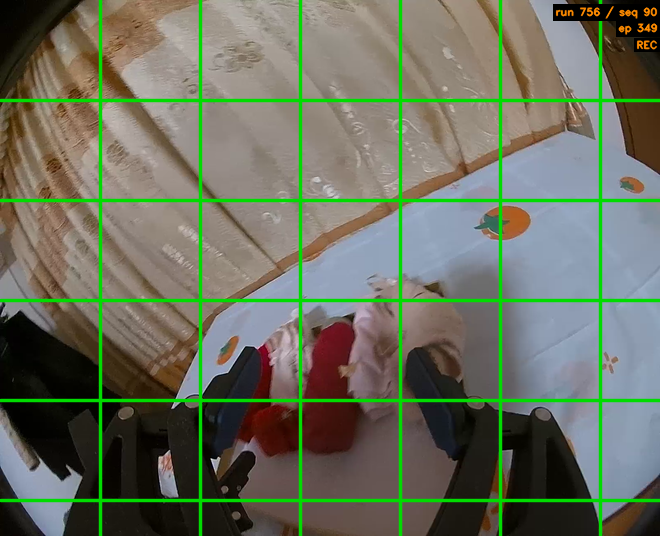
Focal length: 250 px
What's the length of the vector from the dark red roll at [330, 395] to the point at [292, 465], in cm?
11.2cm
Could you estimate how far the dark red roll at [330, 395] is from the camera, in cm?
22.8cm
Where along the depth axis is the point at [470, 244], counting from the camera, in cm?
31.5cm
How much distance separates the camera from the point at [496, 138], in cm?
37.6cm
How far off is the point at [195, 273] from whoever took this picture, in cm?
68.0cm
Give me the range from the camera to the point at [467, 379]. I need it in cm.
20.0cm
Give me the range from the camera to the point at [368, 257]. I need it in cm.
46.5cm
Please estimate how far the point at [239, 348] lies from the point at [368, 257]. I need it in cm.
34.3cm
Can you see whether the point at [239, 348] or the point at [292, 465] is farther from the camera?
the point at [239, 348]
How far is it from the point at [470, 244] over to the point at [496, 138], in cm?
28.7cm
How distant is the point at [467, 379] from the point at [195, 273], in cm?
72.9cm
